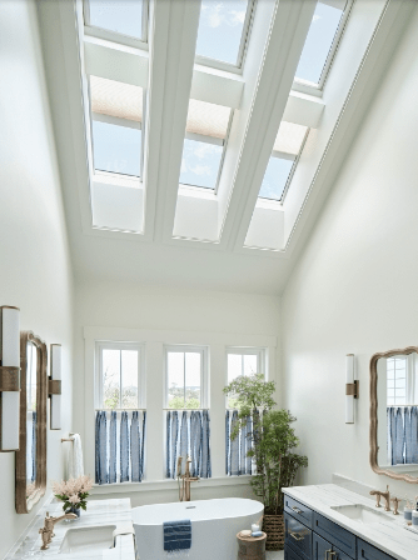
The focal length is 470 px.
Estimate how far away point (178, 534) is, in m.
3.910
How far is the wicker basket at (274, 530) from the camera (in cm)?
455.5
